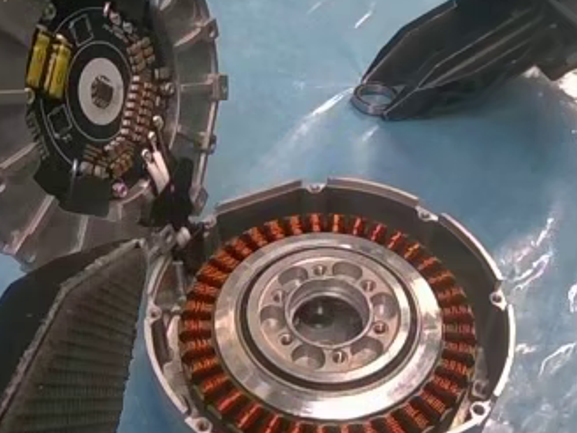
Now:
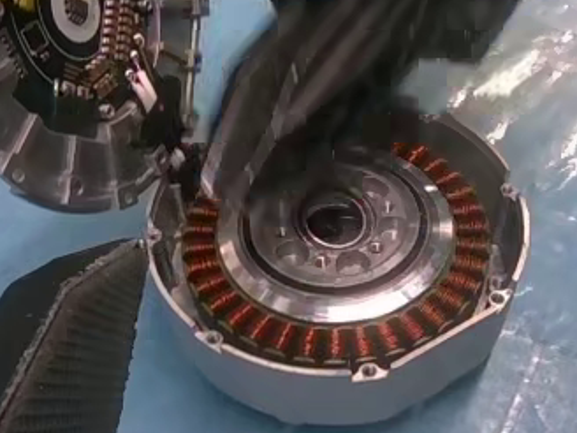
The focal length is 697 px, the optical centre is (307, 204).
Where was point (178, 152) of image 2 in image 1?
[184, 230]
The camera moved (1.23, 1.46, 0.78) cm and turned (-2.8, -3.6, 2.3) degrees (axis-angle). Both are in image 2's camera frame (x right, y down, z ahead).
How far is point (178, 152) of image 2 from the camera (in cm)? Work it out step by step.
In image 1: (184, 230)
Lens distortion: small
Without the rotation = (184, 230) rotated by (2.8, 3.6, -2.3) degrees = (229, 200)
Shift in x = 229 - 178 = 51 px
Pixels from centre = 229 - 307 = -78 px
Depth = (focal length × move right - pixels from centre × move ahead) / shift = (697 × 1.23 - (-78) × 0.78) / 51 = (857.31 - (-60.84)) / 51 = 918.15 / 51 = 18.0 cm
